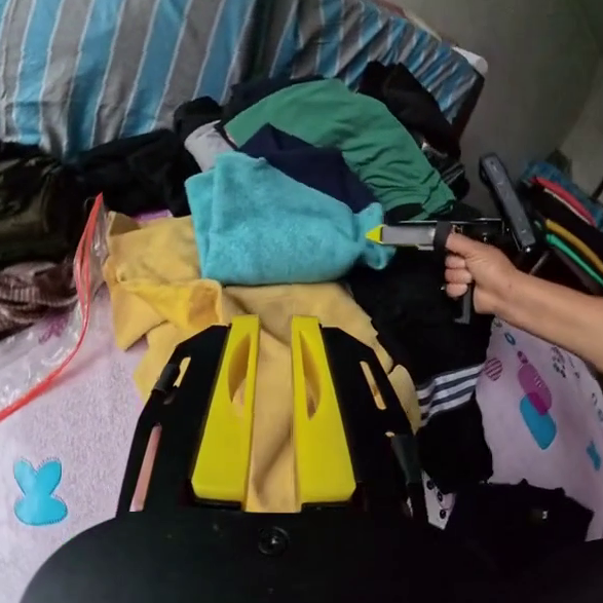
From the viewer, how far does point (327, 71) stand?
808 mm

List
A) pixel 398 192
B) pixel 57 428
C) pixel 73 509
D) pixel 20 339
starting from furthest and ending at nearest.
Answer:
pixel 398 192 > pixel 20 339 > pixel 57 428 > pixel 73 509

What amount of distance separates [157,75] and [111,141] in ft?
0.694

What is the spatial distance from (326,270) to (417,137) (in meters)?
0.716

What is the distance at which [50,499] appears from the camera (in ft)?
0.687

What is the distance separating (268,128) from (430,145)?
639 millimetres

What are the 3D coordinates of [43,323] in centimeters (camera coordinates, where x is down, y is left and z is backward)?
(2.8, 42.0, -35.3)

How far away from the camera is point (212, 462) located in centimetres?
6.3

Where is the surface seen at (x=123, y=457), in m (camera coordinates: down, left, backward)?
(0.196, 0.220, -0.285)

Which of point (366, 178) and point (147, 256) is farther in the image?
point (366, 178)

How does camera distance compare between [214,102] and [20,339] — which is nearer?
[20,339]

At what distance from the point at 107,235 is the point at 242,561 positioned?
55.6 centimetres

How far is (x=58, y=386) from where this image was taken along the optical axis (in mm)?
308

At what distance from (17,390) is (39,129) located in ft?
2.115

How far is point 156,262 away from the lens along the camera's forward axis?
16.95 inches

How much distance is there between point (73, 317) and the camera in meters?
0.379

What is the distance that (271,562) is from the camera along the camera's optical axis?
0.130 feet

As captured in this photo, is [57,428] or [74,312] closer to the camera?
[57,428]

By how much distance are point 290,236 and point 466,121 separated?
141.8 cm

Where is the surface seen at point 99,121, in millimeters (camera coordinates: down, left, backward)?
(-474, 492, -541)

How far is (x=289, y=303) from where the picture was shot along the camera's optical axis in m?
0.435

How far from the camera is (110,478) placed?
26.1cm

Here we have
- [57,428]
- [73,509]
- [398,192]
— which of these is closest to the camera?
[73,509]
